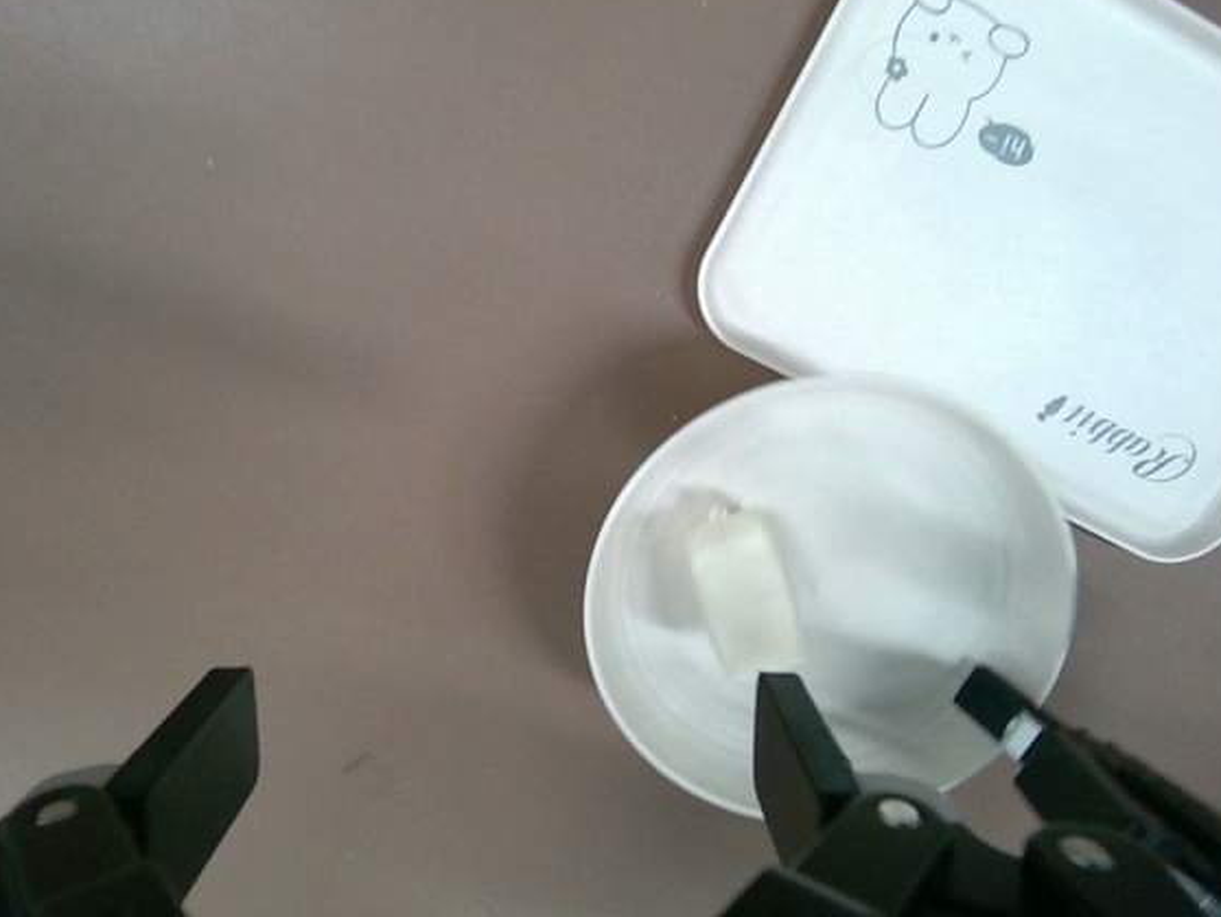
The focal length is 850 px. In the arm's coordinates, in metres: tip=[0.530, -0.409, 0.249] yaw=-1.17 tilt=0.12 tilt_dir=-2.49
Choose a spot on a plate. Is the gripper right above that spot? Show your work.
Plate: pixel (904, 524)
Going straight down, the gripper lands at: (521, 424)
Offset right in the image: about 0.187 m
Offset up in the image: about -0.053 m
Image right, in the arm's axes = (cos(yaw), sin(yaw)) = (cos(-1.17), sin(-1.17)) = (0.390, -0.921)
Image up, in the arm's axes = (-sin(yaw), cos(yaw)) = (0.921, 0.390)
Move = offset right * image right + offset up * image up = 0.187 * (0.390, -0.921) + (-0.053) * (0.921, 0.390) = (0.024, -0.193) m
New position = tip + move = (0.530, -0.409) + (0.024, -0.193) = (0.554, -0.602) m
Distance to move = sqrt(0.024^2 + (-0.193)^2) = 0.194 m
Lined up (within 0.02 m)? 0.194 >= 0.02, so no
